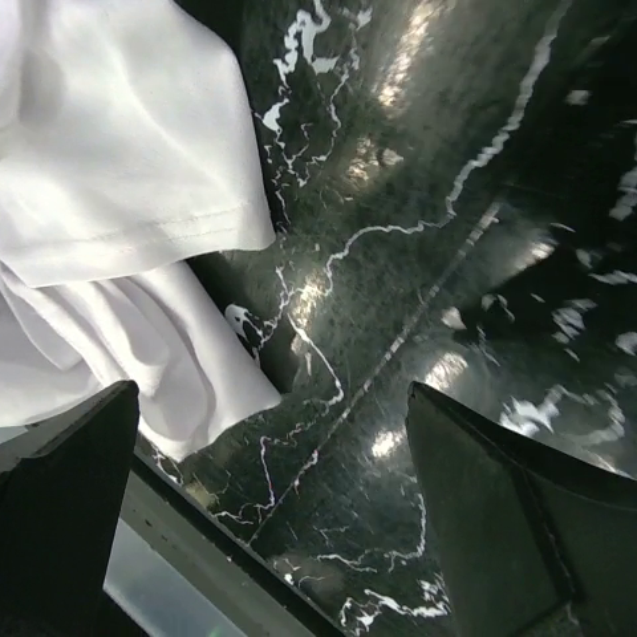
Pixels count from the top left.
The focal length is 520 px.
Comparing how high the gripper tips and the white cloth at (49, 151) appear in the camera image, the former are lower.
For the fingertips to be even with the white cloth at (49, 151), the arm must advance 0.078 metres.
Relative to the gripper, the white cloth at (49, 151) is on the left.
